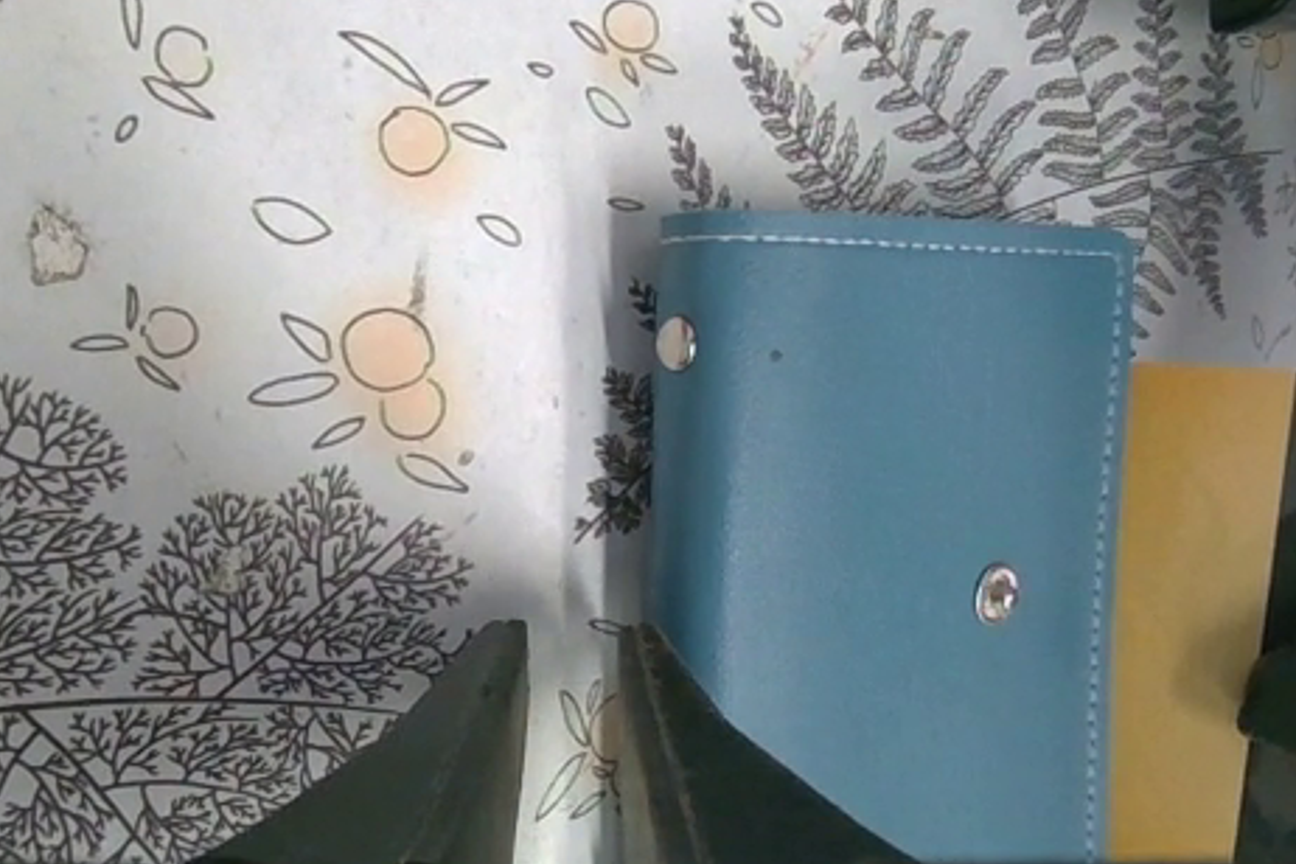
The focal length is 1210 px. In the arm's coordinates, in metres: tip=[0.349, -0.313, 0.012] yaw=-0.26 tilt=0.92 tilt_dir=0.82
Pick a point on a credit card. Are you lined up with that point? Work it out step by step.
Credit card: at (1190, 621)
Going straight down, the gripper lands at: (546, 635)
Offset right in the image ≈ 0.092 m
Offset up in the image ≈ -0.003 m
Image right, in the arm's axes = (cos(yaw), sin(yaw)) = (cos(-0.26), sin(-0.26)) = (0.966, -0.257)
Image up, in the arm's axes = (-sin(yaw), cos(yaw)) = (0.257, 0.966)
Move = offset right × image right + offset up × image up = 0.092 × (0.966, -0.257) + (-0.003) × (0.257, 0.966) = (0.088, -0.027) m
New position = tip + move = (0.349, -0.313) + (0.088, -0.027) = (0.437, -0.340) m
Length of the move = √(0.088² + (-0.027)²) = 0.092 m
Lined up (within 0.02 m)? 0.092 ≥ 0.02, so no
